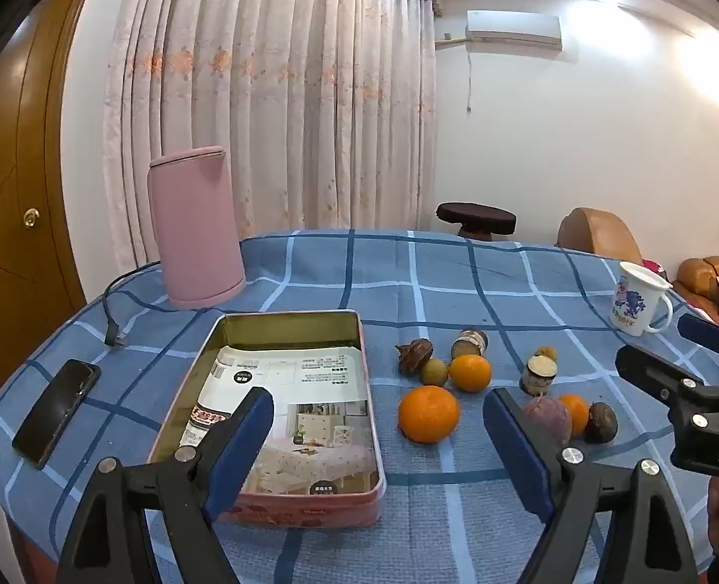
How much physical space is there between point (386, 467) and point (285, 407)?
0.10 metres

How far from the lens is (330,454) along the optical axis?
0.668 ft

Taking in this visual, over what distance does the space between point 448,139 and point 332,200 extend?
1.55 m

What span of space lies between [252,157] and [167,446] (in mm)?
1255

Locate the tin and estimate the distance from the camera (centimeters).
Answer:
(369, 403), 20.2 centimeters

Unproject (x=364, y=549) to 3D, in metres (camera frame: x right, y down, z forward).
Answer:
(0.001, 0.154, 0.135)

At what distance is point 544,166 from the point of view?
208.3cm

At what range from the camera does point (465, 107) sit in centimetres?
219.9

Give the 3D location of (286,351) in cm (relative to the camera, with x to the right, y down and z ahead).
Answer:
(-7.9, 6.4, 31.9)

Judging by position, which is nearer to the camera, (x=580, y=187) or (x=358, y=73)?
(x=358, y=73)

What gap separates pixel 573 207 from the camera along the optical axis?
81.44 inches

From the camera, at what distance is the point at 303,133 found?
1.29 metres

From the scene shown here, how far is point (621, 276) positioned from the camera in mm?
344

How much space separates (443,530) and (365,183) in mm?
1879

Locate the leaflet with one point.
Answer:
[294,413]

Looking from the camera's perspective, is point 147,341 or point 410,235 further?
point 410,235

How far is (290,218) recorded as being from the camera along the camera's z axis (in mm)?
1428

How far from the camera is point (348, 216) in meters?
1.71
